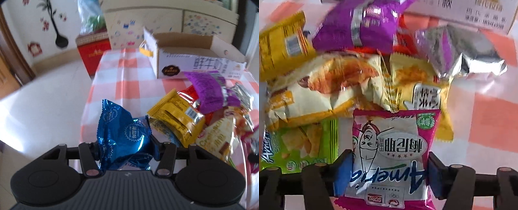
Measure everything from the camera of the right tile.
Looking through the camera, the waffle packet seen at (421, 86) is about 203 millimetres away.
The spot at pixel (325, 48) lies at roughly 214 millimetres from the camera.
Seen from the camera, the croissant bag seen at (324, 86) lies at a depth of 173 millimetres.
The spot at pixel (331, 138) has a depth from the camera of 196 millimetres.
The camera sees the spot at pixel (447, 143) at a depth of 193 millimetres.
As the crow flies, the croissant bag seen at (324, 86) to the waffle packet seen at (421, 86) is 88 millimetres.
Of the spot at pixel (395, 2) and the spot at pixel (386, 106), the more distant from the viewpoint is the spot at pixel (395, 2).
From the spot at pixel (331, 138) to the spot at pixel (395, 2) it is 152 millimetres.
